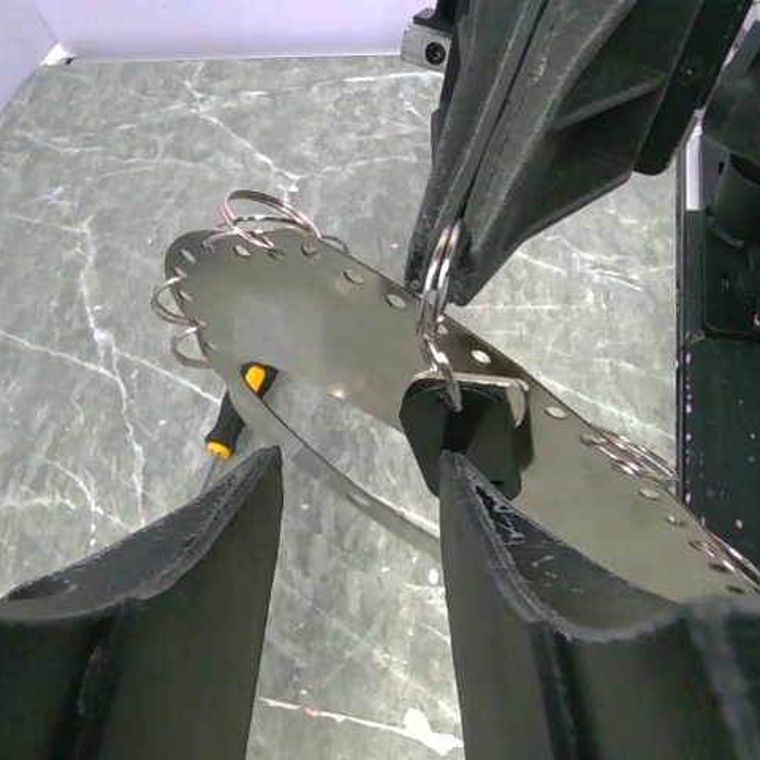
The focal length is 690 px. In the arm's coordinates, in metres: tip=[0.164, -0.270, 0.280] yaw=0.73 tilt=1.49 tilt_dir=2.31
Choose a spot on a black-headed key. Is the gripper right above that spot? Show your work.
Black-headed key: at (463, 442)
Where the gripper would land: (461, 696)
Offset right in the picture ≈ 0.023 m
Offset up in the picture ≈ -0.004 m
Picture right, in the arm's axes = (cos(yaw), sin(yaw)) = (cos(0.73), sin(0.73)) = (0.745, 0.667)
Picture up, in the arm's axes = (-sin(yaw), cos(yaw)) = (-0.667, 0.745)
Move = offset right × picture right + offset up × picture up = 0.023 × (0.745, 0.667) + (-0.004) × (-0.667, 0.745) = (0.020, 0.012) m
Target = tip + move = (0.164, -0.270) + (0.020, 0.012) = (0.184, -0.258) m
Distance to move = √(0.020² + 0.012²) = 0.023 m
Lined up (within 0.02 m)? 0.023 ≥ 0.02, so no
